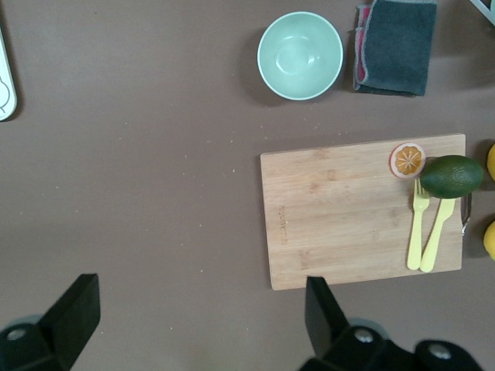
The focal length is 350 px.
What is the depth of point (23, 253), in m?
0.593
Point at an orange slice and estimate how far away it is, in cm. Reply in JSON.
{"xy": [407, 157], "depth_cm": 55.6}
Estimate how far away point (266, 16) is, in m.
0.529
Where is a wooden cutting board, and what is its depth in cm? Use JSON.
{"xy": [339, 214], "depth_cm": 57.6}
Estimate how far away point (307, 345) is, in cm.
63.8
